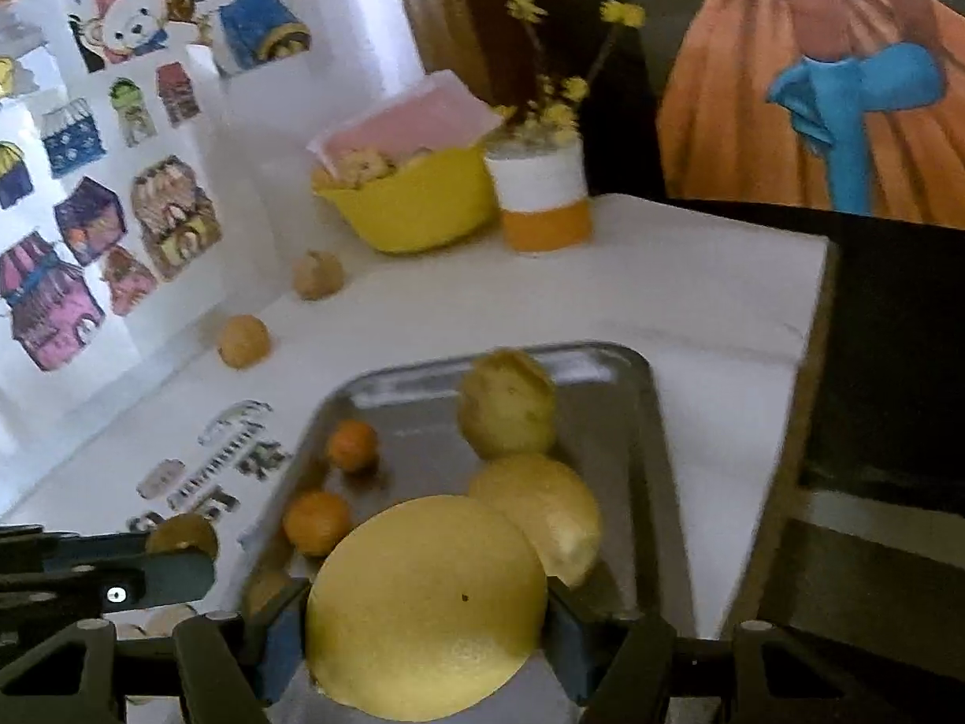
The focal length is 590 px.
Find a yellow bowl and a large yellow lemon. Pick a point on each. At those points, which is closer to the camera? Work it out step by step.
Yellow bowl: at (438, 198), depth ≈ 48.7 cm
Large yellow lemon: at (428, 603), depth ≈ 11.1 cm
Comparison: 11.1 < 48.7
Closer: large yellow lemon
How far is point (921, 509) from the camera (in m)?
0.79
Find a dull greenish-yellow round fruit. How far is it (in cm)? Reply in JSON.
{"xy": [534, 490], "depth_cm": 21.4}
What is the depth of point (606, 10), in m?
0.33
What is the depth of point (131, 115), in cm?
40.7
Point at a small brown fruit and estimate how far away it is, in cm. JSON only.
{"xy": [245, 337], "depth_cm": 47.0}
